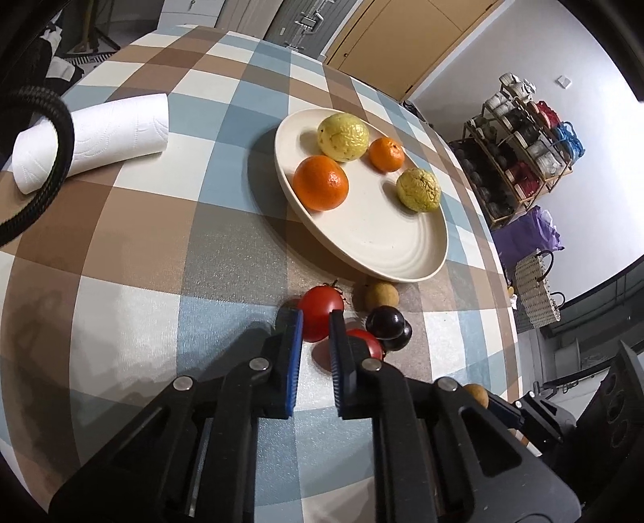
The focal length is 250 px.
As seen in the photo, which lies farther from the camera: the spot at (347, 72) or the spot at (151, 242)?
The spot at (347, 72).

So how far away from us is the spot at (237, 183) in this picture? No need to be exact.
173 mm.

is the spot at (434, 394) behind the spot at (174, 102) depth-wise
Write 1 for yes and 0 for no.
0

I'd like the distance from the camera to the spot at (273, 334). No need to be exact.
140 mm.

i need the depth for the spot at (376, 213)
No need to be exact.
231 mm.

